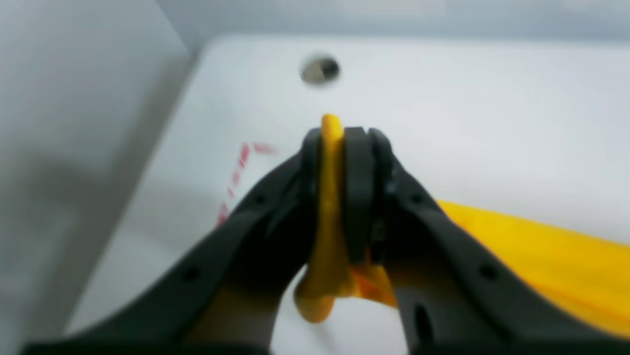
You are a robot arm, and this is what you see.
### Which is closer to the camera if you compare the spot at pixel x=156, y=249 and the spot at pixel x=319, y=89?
the spot at pixel x=156, y=249

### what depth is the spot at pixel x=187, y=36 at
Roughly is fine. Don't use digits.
sixty-eight centimetres

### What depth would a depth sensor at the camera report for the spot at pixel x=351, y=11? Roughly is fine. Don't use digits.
fifty-three centimetres

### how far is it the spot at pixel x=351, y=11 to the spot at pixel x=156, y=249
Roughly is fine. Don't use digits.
forty-seven centimetres

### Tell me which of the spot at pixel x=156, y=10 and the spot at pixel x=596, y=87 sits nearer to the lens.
the spot at pixel x=596, y=87

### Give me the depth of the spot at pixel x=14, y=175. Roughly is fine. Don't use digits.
forty-eight centimetres

